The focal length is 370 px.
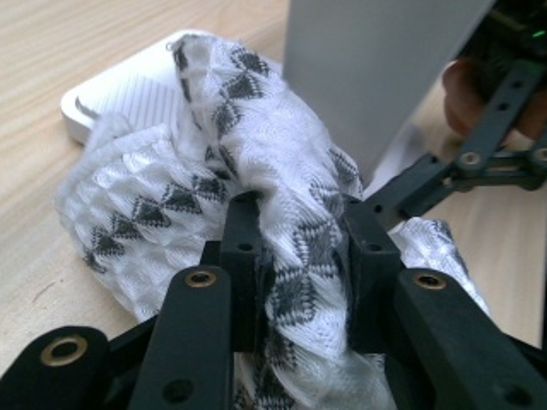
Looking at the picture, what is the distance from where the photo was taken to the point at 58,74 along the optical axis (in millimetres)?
213

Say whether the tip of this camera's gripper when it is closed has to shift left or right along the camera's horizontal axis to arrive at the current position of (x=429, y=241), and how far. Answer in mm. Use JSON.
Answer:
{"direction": "right", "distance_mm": 35}

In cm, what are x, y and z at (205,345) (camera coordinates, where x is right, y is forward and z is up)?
(-1.0, 5.6, -2.1)

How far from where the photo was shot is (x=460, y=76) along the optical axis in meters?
0.187

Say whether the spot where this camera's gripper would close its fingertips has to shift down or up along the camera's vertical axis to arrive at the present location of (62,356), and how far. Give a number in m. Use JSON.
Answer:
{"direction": "down", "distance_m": 0.017}

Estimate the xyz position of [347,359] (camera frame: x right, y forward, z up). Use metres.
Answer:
(0.016, 0.081, -0.034)

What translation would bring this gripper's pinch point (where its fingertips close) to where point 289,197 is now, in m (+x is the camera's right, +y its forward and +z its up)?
(-0.003, -0.029, 0.009)

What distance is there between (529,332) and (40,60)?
29.5 centimetres

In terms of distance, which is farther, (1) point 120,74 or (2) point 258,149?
(1) point 120,74

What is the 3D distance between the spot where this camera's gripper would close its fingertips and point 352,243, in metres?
0.032

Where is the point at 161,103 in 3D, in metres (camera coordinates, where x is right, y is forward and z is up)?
(-0.055, 0.182, 0.050)

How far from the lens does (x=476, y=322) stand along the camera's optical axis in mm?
62

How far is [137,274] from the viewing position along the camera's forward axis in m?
0.110

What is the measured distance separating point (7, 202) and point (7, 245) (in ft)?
0.073

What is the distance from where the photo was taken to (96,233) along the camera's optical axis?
0.380 ft

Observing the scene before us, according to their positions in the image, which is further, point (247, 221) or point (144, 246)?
point (144, 246)

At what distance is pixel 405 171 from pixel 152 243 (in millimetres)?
96

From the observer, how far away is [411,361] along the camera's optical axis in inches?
2.73

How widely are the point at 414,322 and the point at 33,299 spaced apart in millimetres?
133

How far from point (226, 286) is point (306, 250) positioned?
2.2 cm

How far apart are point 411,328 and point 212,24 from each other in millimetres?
279

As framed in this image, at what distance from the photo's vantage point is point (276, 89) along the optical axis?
97 millimetres

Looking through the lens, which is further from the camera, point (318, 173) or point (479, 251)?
point (479, 251)

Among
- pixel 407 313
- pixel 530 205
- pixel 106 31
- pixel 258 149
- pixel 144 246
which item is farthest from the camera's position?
pixel 106 31

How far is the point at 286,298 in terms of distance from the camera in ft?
0.262

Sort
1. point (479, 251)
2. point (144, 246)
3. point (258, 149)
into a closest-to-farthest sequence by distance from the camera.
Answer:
1. point (258, 149)
2. point (144, 246)
3. point (479, 251)

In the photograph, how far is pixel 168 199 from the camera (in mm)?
113
